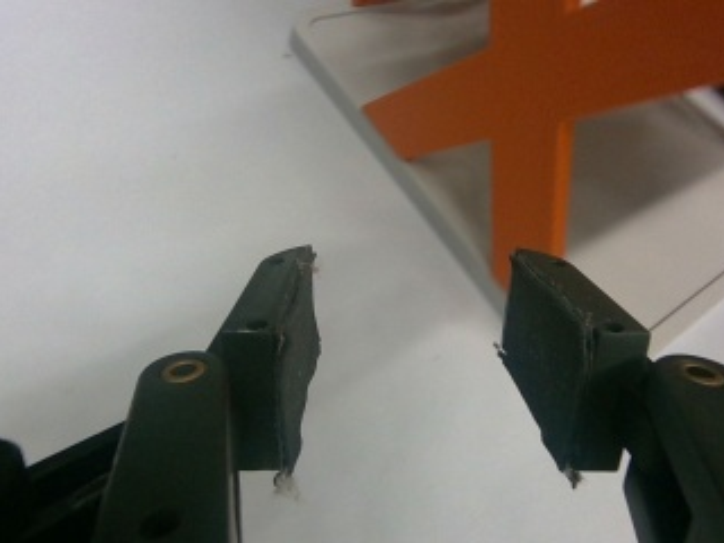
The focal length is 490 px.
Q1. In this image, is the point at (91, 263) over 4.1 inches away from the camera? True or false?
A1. true

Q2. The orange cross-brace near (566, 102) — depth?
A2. ~15.4 centimeters

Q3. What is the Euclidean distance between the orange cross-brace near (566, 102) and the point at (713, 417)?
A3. ~11.9 centimeters

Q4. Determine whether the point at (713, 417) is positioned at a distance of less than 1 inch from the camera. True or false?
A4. false

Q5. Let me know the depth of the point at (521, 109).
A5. ~16.8 centimeters

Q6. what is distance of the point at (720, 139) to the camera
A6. ~31.5 centimeters

